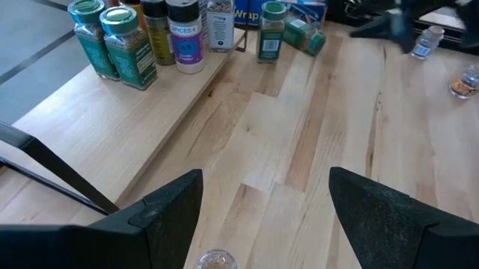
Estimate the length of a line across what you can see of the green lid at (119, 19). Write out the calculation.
Physical span ≈ 4.1 cm
Endpoints: (102, 23), (136, 16)
Span in the image = √((136 - 102)² + (23 - 16)²) = 35 px
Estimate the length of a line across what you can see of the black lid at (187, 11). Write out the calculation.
Physical span ≈ 4.1 cm
Endpoints: (168, 12), (198, 11)
Span in the image = √((198 - 168)² + (12 - 11)²) = 30 px
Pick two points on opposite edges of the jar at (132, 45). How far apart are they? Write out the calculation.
Physical span ≈ 5.5 cm
Endpoints: (110, 55), (147, 39)
Span in the image = √((147 - 110)² + (55 - 39)²) = 40 px
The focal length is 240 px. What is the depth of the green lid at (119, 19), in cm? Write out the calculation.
Distance = focal length × physical span / span in the image = 240 × 4.1 / 35 = 28.1 cm
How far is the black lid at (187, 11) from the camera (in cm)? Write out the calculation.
Distance = focal length × physical span / span in the image = 240 × 4.1 / 30 = 32.8 cm
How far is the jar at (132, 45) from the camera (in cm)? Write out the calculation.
Distance = focal length × physical span / span in the image = 240 × 5.5 / 40 = 33.0 cm
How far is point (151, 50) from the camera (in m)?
0.357
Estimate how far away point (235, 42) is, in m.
0.460
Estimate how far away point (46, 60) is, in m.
1.729
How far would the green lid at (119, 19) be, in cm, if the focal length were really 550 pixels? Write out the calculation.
Distance = focal length × physical span / span in the image = 550 × 4.1 / 35 = 64.4 cm
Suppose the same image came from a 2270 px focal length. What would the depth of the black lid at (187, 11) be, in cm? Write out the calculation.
Distance = focal length × physical span / span in the image = 2270 × 4.1 / 30 = 310.2 cm
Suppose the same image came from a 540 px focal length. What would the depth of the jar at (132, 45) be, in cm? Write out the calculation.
Distance = focal length × physical span / span in the image = 540 × 5.5 / 40 = 74.2 cm
